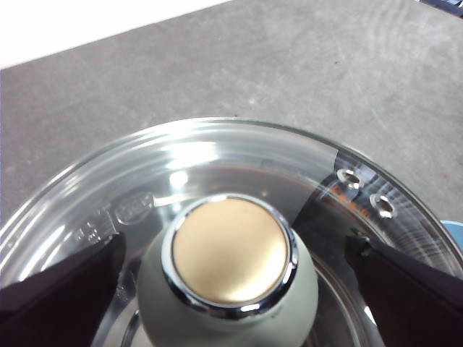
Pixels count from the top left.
From the tips of the fingers, how far is it to the knob @ column 229, row 249?
about 22mm

